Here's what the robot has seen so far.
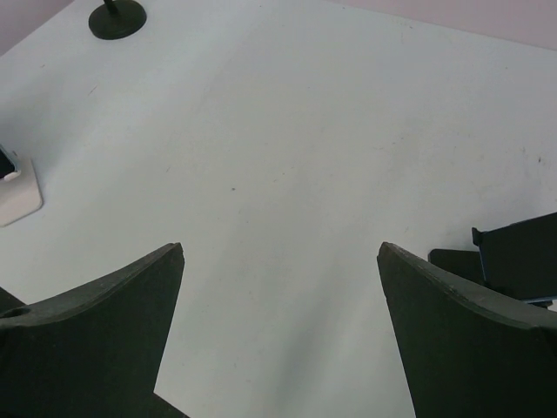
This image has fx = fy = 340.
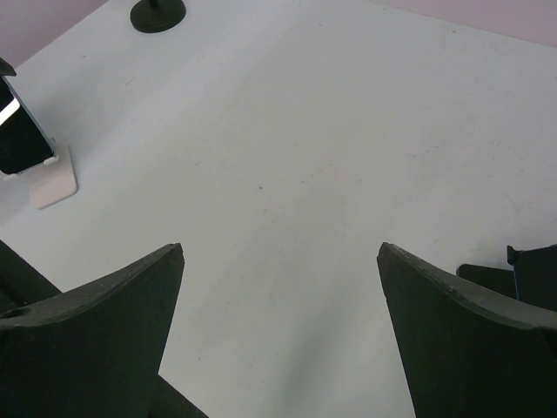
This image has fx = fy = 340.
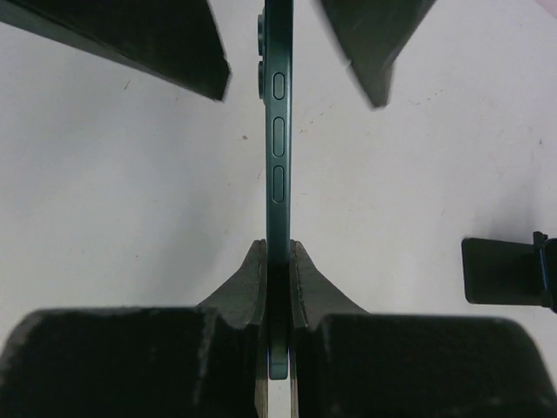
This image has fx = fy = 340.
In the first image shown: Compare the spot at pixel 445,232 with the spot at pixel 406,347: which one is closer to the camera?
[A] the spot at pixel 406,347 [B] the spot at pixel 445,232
A
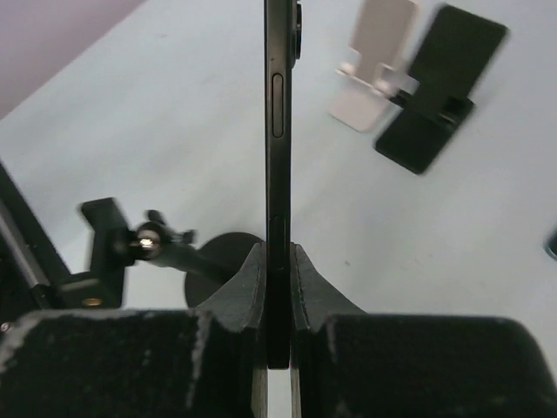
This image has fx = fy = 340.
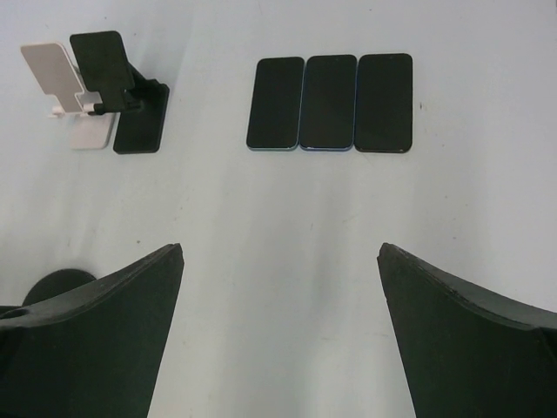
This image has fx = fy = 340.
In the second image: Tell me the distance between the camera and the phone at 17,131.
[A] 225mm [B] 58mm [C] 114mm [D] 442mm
D
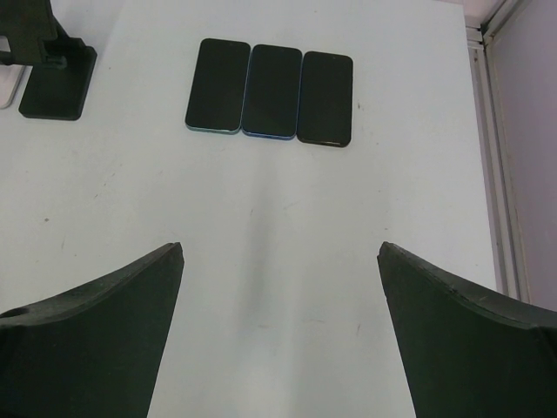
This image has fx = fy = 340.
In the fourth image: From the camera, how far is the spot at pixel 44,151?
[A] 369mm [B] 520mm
B
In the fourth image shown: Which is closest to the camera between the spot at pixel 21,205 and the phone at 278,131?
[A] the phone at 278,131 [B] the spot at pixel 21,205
A
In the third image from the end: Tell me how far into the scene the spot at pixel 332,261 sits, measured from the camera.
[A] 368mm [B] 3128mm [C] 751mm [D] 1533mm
A
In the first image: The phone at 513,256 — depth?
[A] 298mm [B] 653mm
A
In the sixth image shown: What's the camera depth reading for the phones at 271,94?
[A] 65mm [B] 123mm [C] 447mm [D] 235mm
C
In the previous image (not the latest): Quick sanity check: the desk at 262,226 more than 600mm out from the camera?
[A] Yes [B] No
B
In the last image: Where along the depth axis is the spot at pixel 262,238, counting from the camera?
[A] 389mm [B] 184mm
A
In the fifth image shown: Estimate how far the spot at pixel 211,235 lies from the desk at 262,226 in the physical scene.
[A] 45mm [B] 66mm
B
